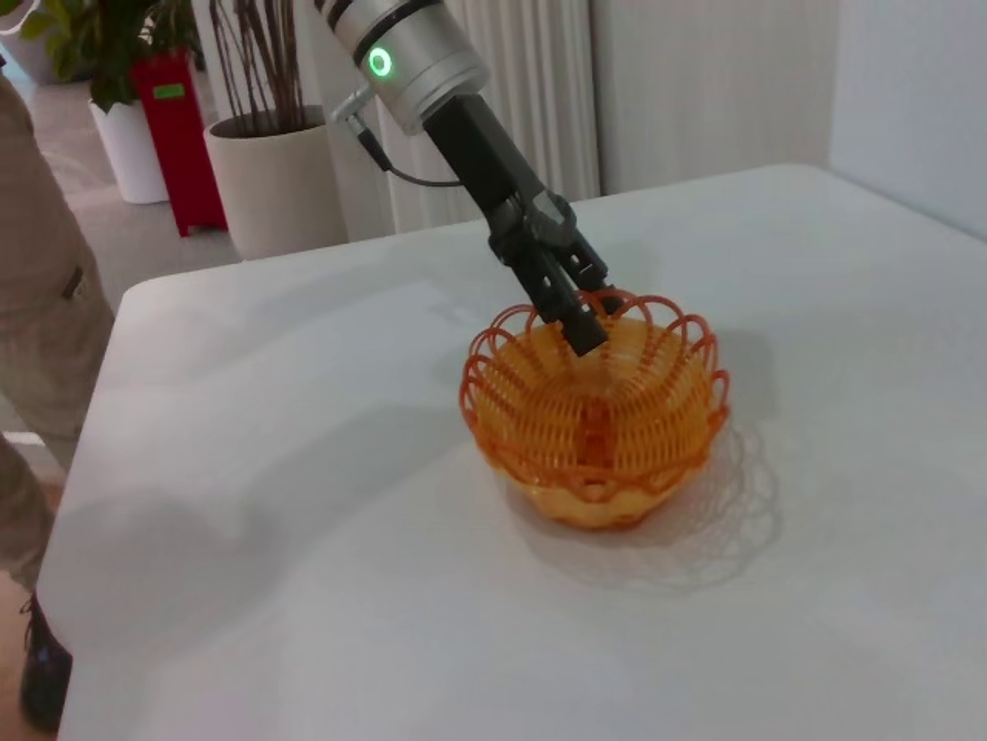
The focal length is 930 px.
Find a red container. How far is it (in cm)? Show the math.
Location: (175, 130)
Edge pixels: (158, 54), (196, 229)
Apparent size = √((196 − 158)² + (229 − 54)²) = 179 px
True size ≈ 51.5 cm
Distance = focal length × true size / apparent size = 930 × 51.5 / 179 = 267.6 cm
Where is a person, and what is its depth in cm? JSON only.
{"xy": [39, 372], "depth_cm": 105.6}
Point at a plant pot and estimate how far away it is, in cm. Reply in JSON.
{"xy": [287, 186], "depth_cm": 186.4}
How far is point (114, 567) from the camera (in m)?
0.421
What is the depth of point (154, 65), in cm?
273.3
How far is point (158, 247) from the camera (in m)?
2.755
